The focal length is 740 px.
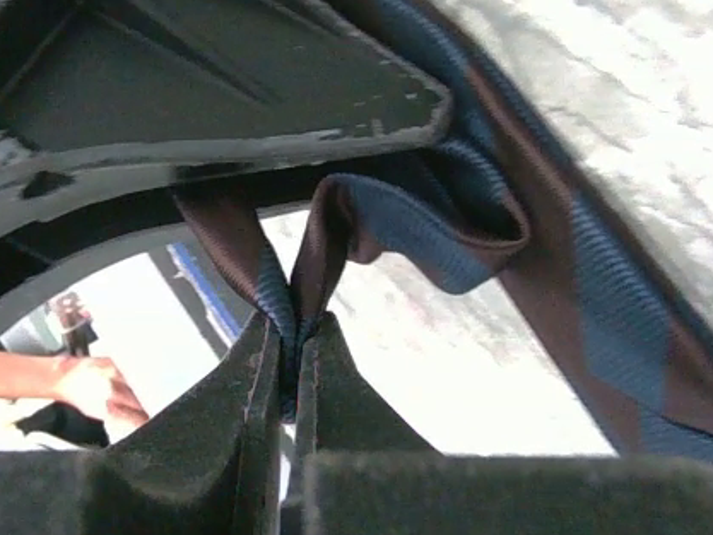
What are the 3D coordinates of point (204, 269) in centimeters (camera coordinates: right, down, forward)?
(-7.9, 0.1, 38.0)

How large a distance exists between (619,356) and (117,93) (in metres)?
0.112

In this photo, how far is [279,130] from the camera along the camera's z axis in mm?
138

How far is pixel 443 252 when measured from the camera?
16.2 cm

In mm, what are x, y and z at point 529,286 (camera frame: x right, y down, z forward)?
(38, 4, 166)

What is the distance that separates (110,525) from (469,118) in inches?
5.10

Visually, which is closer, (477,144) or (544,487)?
(544,487)

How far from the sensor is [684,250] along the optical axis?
136mm

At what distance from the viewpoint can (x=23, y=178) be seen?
122 millimetres

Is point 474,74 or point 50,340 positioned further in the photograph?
point 50,340

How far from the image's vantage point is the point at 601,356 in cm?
15.9

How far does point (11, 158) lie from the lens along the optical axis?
12.2 cm

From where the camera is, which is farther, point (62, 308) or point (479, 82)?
point (62, 308)

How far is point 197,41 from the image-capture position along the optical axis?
0.137 metres

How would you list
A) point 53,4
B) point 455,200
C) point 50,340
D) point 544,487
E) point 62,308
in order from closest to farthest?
point 544,487
point 53,4
point 455,200
point 62,308
point 50,340

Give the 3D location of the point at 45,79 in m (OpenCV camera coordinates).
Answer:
(-0.059, -0.035, 0.135)

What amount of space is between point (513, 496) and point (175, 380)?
1.868 feet

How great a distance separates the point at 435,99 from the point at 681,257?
0.055 meters

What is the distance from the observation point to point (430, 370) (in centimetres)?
23.9

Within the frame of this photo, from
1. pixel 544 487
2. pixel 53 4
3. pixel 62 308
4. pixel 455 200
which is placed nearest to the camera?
pixel 544 487

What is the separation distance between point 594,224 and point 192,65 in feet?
0.270

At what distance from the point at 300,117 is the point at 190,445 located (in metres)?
0.077

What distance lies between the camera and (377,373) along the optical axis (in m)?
0.274
